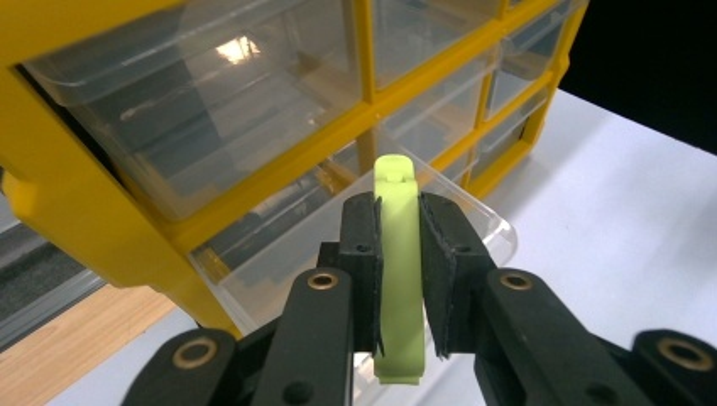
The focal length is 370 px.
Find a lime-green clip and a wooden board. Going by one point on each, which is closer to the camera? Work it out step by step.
Lime-green clip: at (399, 367), depth ≈ 8.2 cm
Wooden board: at (75, 342), depth ≈ 37.3 cm
Comparison: 8.2 < 37.3
Closer to the camera: lime-green clip
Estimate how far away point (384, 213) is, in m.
0.094
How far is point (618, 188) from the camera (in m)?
0.416
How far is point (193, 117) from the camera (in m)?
0.136
